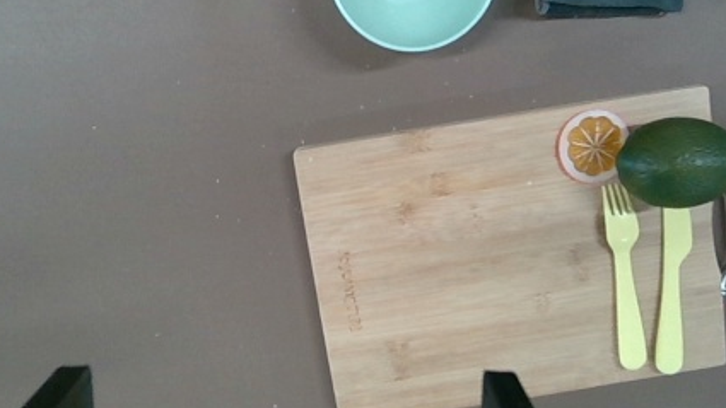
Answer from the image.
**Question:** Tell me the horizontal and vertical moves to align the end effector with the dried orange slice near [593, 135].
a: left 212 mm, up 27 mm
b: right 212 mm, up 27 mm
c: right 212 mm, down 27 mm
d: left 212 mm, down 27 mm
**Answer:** b

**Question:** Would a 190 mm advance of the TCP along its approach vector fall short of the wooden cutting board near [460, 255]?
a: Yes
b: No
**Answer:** a

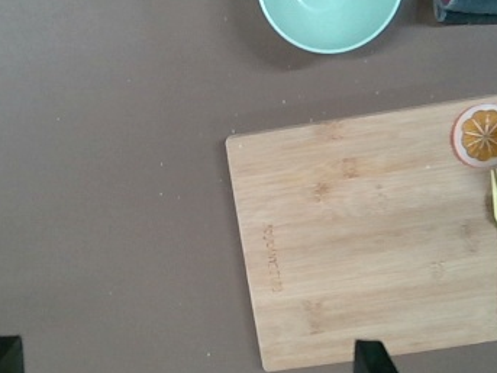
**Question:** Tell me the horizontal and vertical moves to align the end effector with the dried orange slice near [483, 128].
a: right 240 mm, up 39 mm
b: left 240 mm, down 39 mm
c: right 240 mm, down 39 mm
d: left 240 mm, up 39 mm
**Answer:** a

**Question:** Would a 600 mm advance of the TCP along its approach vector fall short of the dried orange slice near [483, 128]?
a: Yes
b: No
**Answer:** b

